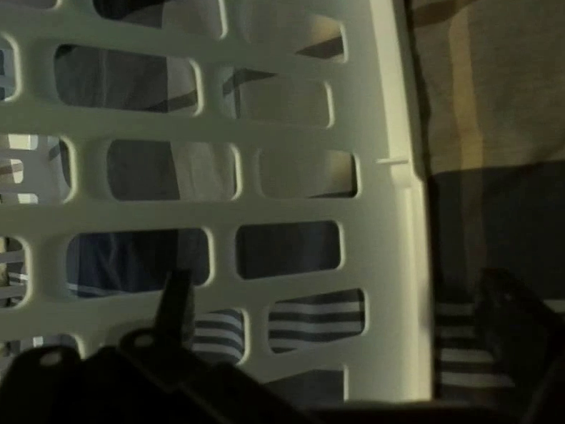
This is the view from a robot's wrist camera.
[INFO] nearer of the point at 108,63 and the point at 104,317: The point at 104,317.
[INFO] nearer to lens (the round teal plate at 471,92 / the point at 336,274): No round teal plate in this image.
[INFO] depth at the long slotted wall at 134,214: 19 cm.
